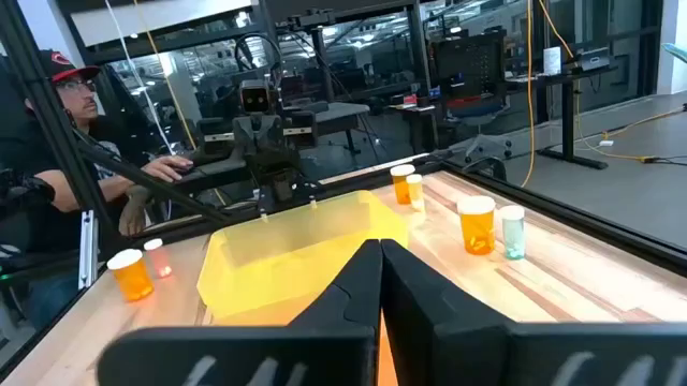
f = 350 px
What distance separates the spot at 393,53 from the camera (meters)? roughly 3.54 meters
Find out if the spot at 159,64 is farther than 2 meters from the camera yes
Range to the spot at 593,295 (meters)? roughly 0.34 meters
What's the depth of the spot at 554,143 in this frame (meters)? roughly 3.40 meters
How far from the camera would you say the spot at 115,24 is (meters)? roughly 2.83 meters
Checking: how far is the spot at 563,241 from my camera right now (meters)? roughly 0.43 meters
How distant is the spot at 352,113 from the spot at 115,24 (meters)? roughly 2.86 meters
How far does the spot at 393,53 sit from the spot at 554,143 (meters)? roughly 1.83 meters
